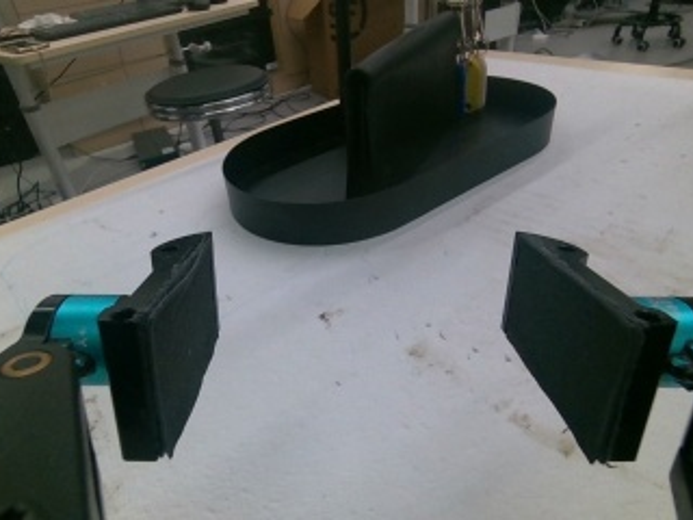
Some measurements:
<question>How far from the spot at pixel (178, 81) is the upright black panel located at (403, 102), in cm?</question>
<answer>It comes to 105.1 cm.</answer>
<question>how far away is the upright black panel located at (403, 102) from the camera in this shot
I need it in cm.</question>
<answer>Roughly 31.8 cm from the viewpoint.</answer>
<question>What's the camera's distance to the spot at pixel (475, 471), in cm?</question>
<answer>I'd estimate 16.6 cm.</answer>
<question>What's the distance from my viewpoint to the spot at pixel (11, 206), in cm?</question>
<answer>Roughly 170.2 cm from the viewpoint.</answer>
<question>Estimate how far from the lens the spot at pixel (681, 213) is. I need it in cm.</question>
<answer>29.4 cm or so.</answer>
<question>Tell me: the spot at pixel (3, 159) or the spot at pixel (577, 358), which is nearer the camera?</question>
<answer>The spot at pixel (577, 358) is closest.</answer>
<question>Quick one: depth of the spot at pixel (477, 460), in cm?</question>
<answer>Its depth is about 16.9 cm.</answer>
